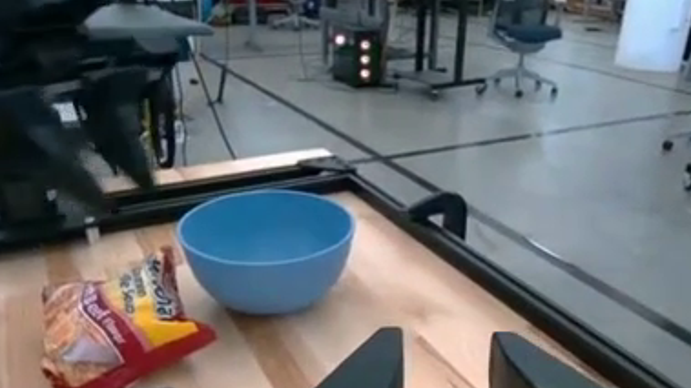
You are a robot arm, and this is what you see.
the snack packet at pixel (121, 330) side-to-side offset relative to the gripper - 20.0 centimetres left
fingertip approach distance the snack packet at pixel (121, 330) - 26.9 centimetres
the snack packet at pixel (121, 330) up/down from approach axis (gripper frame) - 13.7 centimetres down
